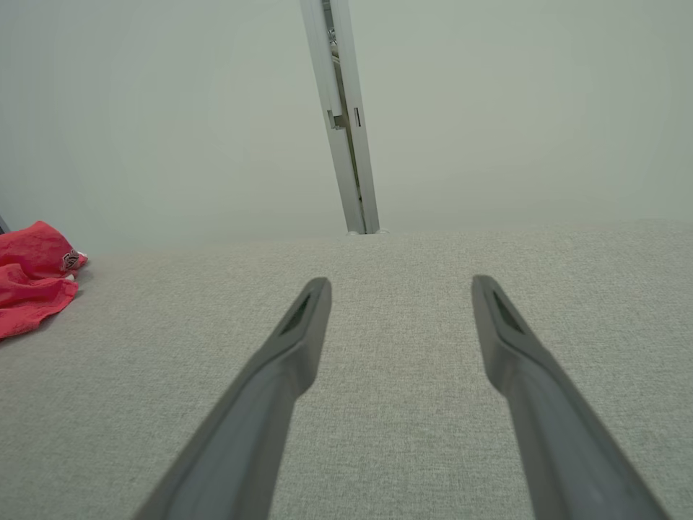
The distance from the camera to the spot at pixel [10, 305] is 42.3 cm.
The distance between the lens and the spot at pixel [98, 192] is 93.1 cm.
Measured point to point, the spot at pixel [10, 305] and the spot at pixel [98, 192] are 59.9 cm apart.
